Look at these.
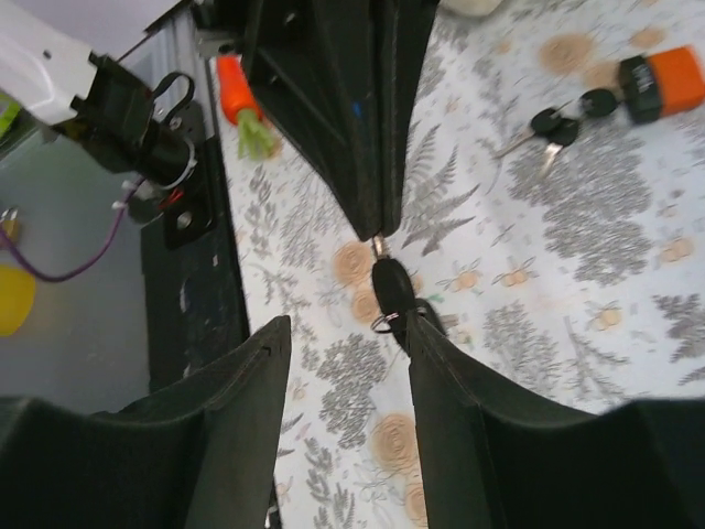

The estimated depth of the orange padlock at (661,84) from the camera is 27.9cm.
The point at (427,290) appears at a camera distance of 33.2cm.
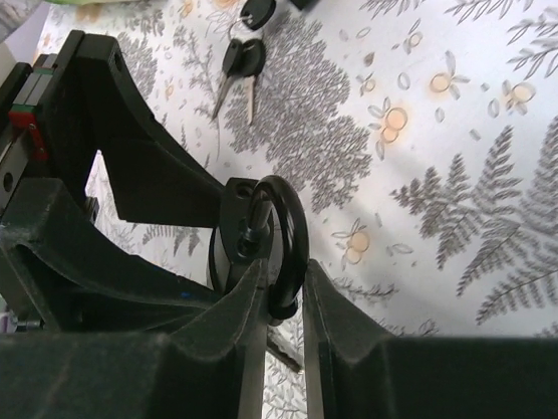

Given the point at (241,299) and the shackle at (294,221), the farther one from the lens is the shackle at (294,221).
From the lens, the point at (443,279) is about 16.1cm away.
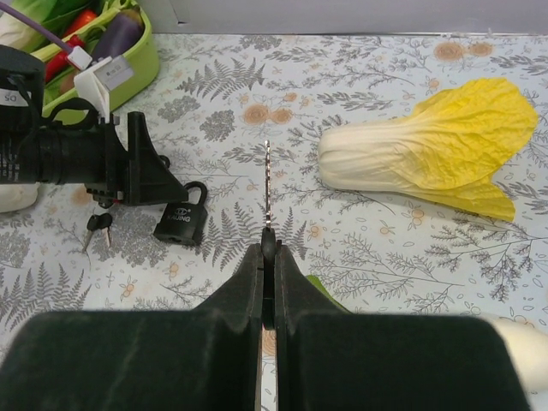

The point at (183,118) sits 53.5cm from the camera.
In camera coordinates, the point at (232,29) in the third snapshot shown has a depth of 63.3cm.
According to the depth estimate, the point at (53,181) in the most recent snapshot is 32.7cm from the camera.
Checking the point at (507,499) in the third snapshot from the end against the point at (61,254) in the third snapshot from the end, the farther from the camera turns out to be the point at (61,254) in the third snapshot from the end.
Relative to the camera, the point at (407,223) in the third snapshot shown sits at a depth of 37.6cm.
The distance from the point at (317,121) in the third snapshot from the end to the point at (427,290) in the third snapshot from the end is 20.0cm.
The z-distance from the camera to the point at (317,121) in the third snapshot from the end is 15.8cm.
